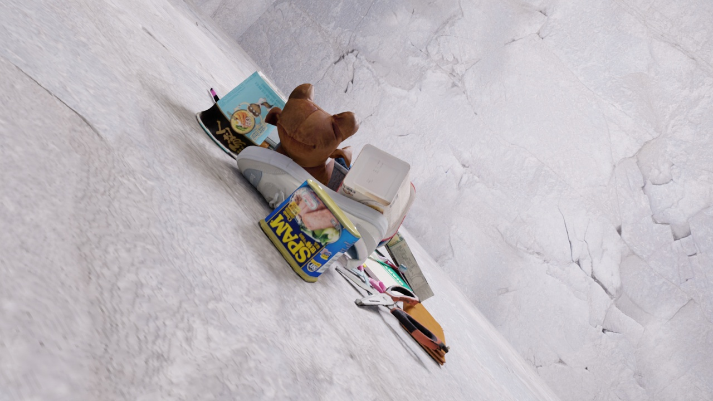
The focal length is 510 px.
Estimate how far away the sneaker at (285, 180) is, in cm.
72.9
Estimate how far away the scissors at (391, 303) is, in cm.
81.5
